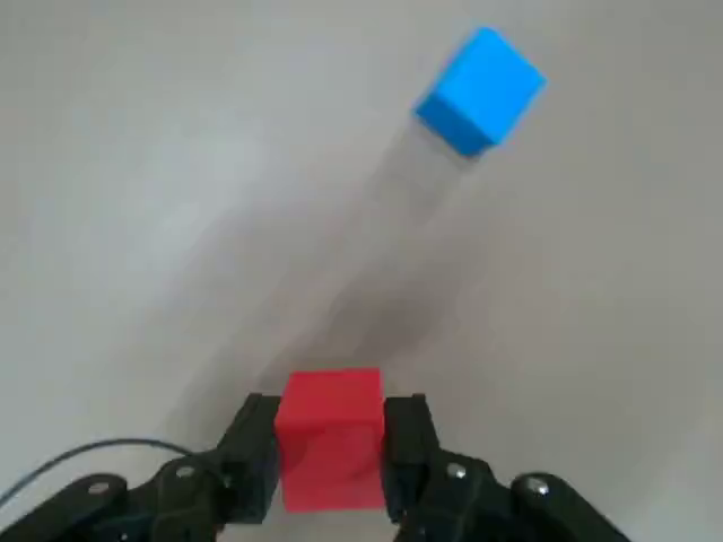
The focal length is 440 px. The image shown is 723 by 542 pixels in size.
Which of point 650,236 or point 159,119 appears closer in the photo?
point 159,119

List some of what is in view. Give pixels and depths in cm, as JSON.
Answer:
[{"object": "red magnetic block", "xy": [330, 439], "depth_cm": 12.3}]

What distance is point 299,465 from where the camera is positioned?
0.412 ft

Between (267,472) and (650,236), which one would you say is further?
(650,236)

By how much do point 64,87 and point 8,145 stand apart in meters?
0.033

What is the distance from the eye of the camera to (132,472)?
7.87 inches

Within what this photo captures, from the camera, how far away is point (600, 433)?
24.6 cm

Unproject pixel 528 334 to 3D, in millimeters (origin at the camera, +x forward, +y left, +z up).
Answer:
(231, -87, -31)

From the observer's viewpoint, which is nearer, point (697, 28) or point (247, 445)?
point (247, 445)

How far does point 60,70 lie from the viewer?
0.586 feet

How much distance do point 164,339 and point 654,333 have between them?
10.26 inches

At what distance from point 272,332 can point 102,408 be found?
0.082 meters

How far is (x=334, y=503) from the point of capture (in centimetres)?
12.9

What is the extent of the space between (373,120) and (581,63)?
0.114m

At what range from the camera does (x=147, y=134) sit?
0.187m

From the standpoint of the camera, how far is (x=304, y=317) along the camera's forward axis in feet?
0.682

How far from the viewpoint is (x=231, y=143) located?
0.194 meters

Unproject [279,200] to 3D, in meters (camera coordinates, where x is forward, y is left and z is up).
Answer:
(0.200, 0.039, 0.035)
